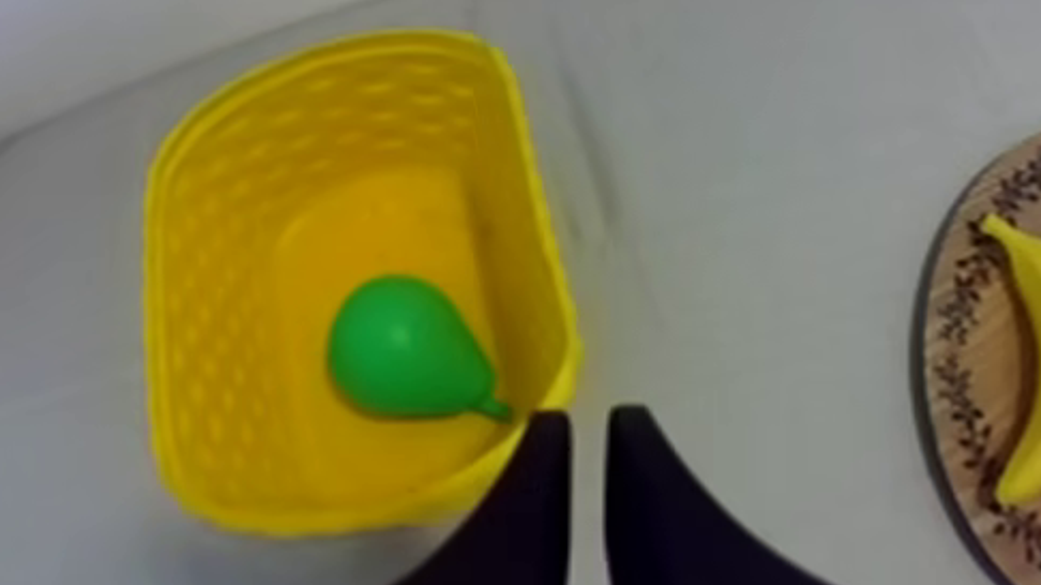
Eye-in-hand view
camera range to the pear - 15.1 inches
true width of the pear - 2.9 inches
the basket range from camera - 14.7 inches
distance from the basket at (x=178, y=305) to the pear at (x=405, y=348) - 4.6 inches
